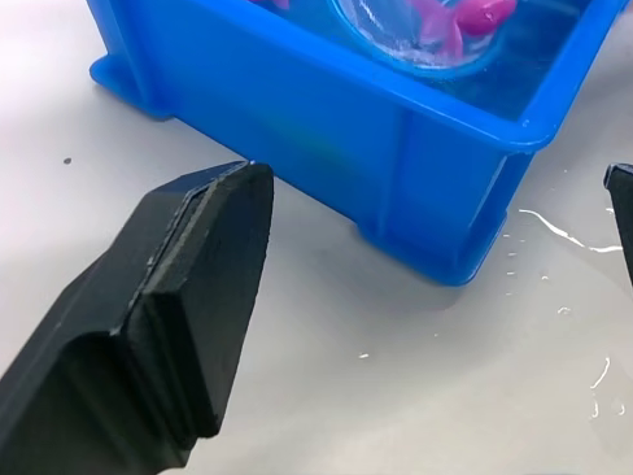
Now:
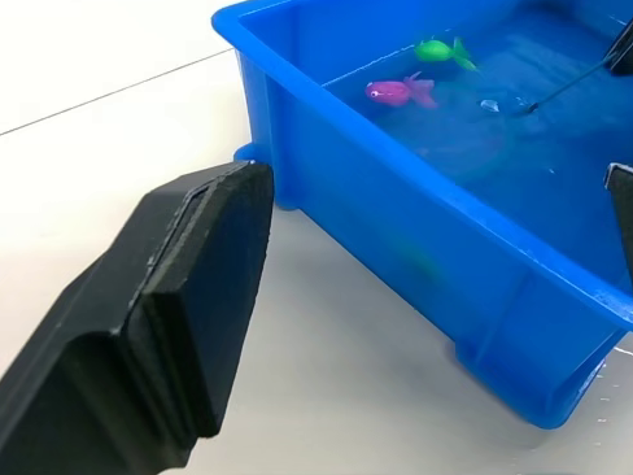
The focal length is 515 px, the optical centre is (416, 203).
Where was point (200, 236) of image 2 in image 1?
on the gripper
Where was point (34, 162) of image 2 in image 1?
out of view
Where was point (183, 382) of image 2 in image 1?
on the gripper
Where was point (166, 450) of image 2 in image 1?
on the gripper
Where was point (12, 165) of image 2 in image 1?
out of view
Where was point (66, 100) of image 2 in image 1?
out of view
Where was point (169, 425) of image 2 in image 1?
on the gripper
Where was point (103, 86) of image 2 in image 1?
out of view
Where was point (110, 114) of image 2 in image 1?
out of view
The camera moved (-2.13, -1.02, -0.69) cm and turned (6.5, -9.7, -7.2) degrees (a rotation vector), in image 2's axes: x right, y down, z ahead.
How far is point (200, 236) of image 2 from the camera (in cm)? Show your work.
Match in image 1: it moves with the camera, so can't triangulate
Depth by eye ≈ 6.4 cm
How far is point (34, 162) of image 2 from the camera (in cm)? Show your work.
Match in image 1: out of view, so can't triangulate
Depth by eye ≈ 24.2 cm
